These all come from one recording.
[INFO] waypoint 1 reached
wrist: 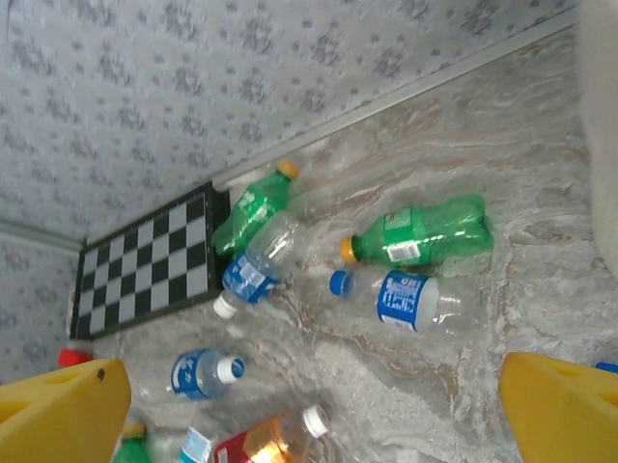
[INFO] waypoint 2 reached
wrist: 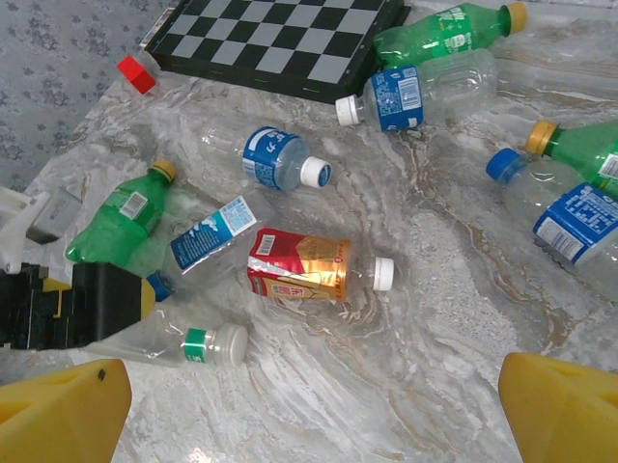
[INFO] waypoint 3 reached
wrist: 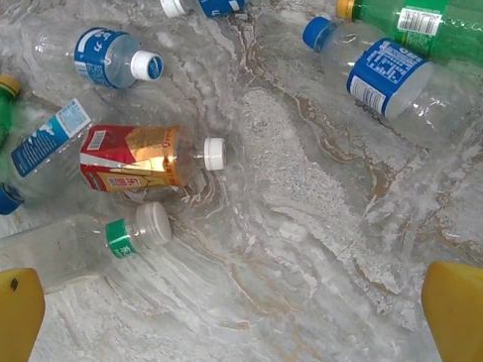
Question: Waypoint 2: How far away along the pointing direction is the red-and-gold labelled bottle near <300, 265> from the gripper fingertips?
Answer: about 8.6 in

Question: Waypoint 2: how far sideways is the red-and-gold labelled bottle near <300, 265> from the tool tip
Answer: left 0.3 in

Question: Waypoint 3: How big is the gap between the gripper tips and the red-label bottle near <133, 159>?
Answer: about 10.6 in

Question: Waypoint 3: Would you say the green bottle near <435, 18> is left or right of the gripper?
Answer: right

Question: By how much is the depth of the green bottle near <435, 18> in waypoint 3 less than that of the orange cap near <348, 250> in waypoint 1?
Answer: 4.8 in

